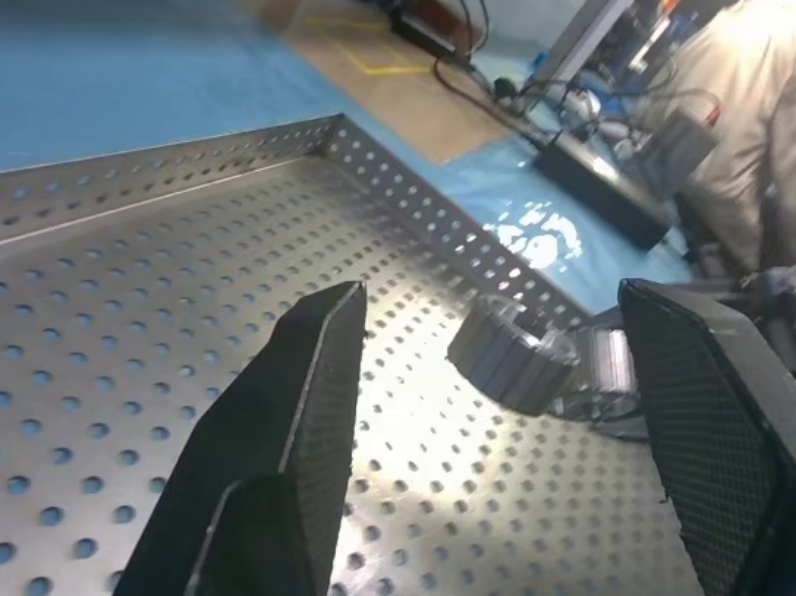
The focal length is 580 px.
> Would a ruler show the ribbed silver-grey metal roller at pixel (509, 350) as wider than 1 cm?
yes
> Camera distance of the ribbed silver-grey metal roller at pixel (509, 350)?
15.9 cm
